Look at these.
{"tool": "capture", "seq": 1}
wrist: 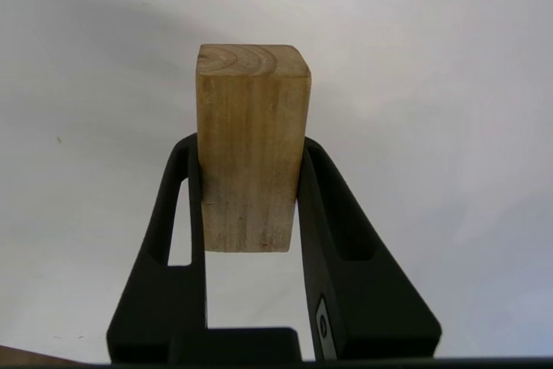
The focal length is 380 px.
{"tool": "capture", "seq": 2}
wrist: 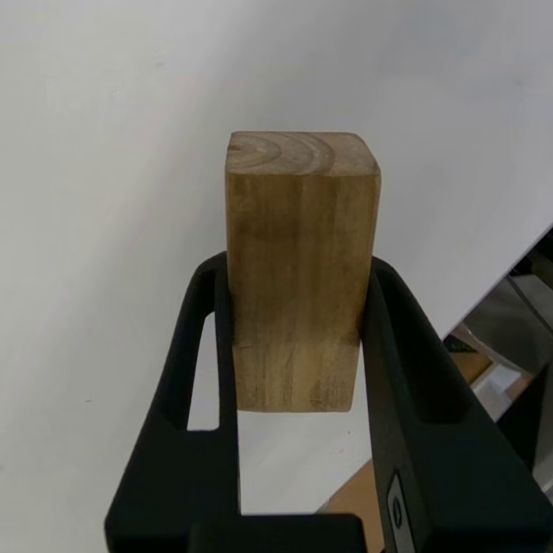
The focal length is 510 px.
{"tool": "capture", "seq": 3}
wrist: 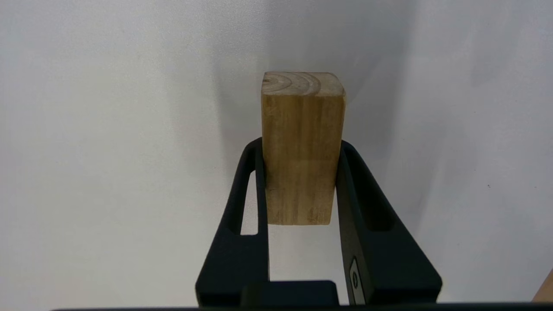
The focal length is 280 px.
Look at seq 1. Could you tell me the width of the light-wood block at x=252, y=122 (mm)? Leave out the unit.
29
